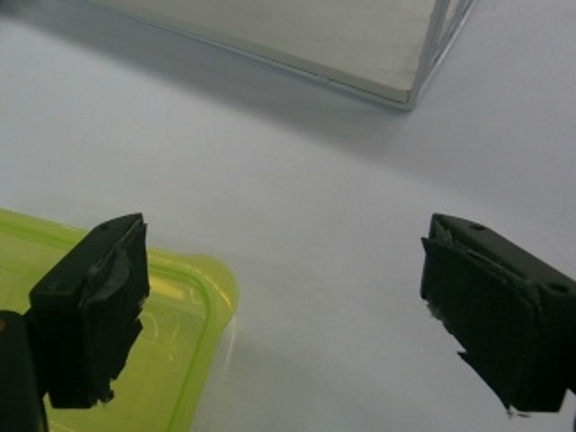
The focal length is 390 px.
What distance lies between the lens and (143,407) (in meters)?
0.165

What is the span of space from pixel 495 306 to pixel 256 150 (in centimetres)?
18.2

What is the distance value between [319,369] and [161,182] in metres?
0.139

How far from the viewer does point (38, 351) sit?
63 mm

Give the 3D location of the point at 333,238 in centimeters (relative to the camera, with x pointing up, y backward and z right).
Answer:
(-1.2, -20.9, 2.3)

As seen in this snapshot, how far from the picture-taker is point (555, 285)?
70 mm

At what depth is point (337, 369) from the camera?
179mm

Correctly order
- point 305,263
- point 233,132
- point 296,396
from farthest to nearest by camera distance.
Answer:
point 233,132 → point 305,263 → point 296,396

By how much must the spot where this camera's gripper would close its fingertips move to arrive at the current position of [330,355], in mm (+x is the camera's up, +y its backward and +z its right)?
(-58, -69, 21)

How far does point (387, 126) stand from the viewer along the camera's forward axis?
0.786 feet

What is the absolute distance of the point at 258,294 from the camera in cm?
19.7

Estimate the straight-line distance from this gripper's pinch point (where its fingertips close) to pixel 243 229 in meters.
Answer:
0.104

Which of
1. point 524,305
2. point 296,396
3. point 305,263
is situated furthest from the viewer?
point 305,263

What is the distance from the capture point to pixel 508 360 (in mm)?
74

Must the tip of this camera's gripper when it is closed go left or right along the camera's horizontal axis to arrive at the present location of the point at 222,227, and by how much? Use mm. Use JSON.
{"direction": "left", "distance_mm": 35}

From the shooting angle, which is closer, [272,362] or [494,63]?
[272,362]

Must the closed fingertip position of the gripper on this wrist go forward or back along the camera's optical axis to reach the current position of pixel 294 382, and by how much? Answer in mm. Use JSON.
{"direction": "forward", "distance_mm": 65}

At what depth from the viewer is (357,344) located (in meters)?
0.184

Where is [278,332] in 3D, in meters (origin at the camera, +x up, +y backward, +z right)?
(-0.056, -0.188, -0.005)

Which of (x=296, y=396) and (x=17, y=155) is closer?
(x=296, y=396)

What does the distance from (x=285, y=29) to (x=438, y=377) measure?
228 mm

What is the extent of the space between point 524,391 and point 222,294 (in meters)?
0.103

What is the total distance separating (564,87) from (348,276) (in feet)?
0.573

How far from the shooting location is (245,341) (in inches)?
7.36

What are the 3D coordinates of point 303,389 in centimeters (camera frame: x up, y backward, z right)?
(-7.8, -17.6, 0.6)

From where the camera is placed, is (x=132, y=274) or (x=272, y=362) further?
(x=272, y=362)

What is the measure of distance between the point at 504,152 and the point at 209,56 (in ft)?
0.662
